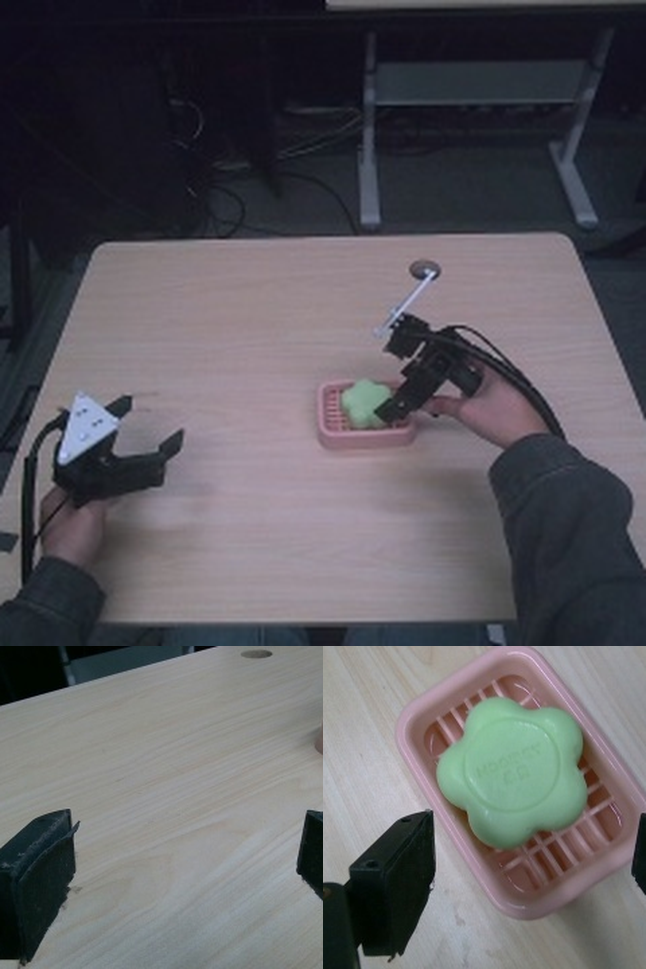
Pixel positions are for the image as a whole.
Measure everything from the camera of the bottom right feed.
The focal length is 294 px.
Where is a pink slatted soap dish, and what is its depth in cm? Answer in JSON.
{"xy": [616, 828], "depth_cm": 14.5}
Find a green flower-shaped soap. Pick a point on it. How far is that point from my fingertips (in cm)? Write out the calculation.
Where the fingertips would meet: pixel (528, 824), depth: about 11.2 cm
Green flower-shaped soap: pixel (514, 771), depth: about 11.8 cm
Forward = object depth - fingertip depth = 11.8 - 11.2 = 0.6 cm
Right of the fingertips: about -0.5 cm
Down from the fingertips: about -2.1 cm
Straight-line distance = sqrt(forward^2 + right^2 + down^2) = sqrt(0.6^2 + (-0.5)^2 + (-2.1)^2) = 2.2 cm
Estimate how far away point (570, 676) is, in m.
0.172
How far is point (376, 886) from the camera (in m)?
0.064
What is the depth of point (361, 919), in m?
0.066
